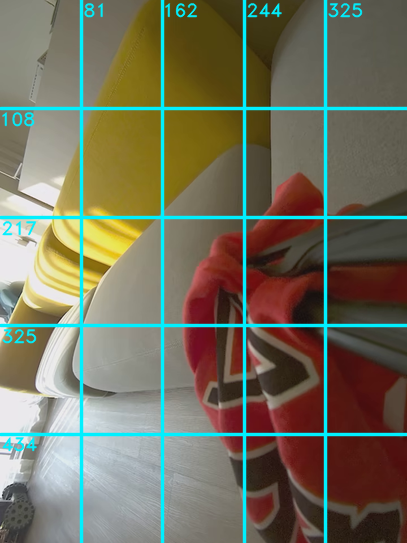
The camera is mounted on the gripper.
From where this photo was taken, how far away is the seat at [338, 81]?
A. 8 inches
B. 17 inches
B
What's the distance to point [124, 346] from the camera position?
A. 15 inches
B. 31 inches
B
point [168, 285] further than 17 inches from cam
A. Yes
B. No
A
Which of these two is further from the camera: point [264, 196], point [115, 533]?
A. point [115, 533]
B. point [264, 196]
A
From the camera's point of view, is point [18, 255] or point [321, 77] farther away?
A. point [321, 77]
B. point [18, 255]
B
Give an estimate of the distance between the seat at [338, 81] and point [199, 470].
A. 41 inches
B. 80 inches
A
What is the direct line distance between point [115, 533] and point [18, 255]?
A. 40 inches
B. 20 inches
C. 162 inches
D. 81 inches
D
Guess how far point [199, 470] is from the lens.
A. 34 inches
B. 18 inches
A
